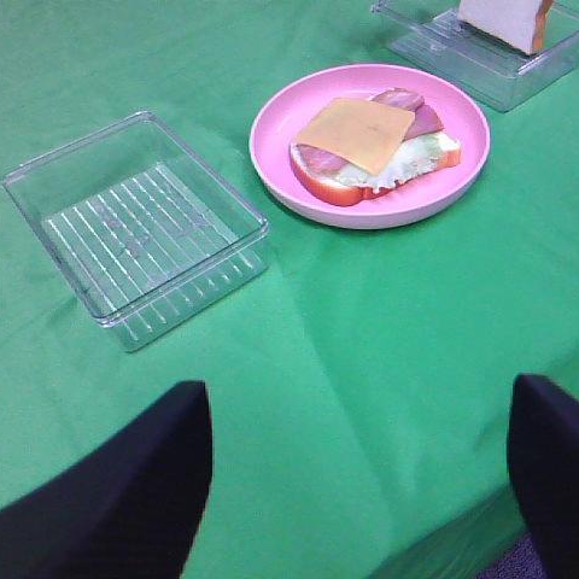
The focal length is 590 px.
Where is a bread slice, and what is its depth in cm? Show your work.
Position in the image: (433, 151)
Edge pixels: (296, 176), (457, 163)
Apparent size = sqrt((457 - 296)**2 + (176 - 163)**2) = 162 px
True size ~ 14.1 cm
Distance = focal length * true size / apparent size = 590 * 14.1 / 162 = 51.4 cm
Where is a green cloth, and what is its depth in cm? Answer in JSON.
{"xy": [361, 367], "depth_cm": 40.7}
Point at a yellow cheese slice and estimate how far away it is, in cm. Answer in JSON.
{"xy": [363, 132], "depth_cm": 52.1}
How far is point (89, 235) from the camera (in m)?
0.494
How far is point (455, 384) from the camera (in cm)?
39.7
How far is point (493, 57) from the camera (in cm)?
65.2
